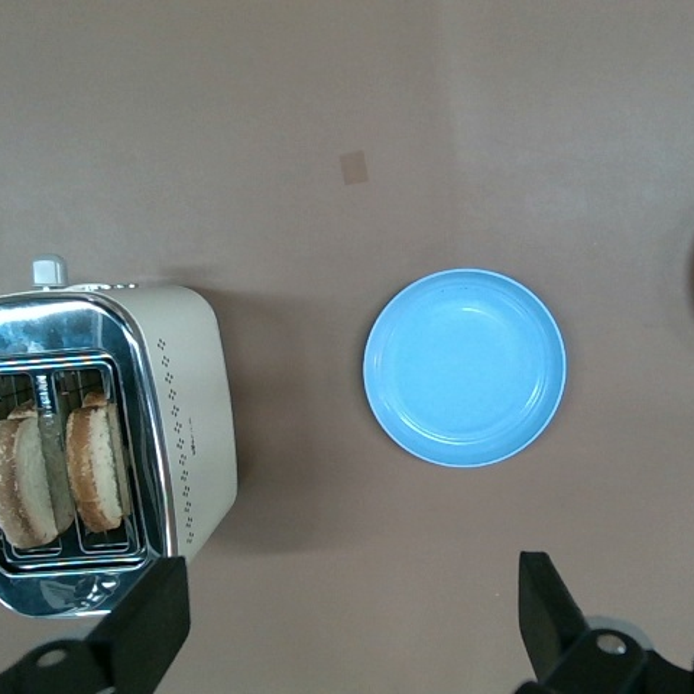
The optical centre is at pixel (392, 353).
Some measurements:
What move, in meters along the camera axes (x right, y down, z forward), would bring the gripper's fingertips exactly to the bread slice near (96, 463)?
[-0.193, 0.014, 0.218]

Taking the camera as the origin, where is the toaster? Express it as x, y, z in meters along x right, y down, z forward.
[-0.243, -0.005, 0.393]

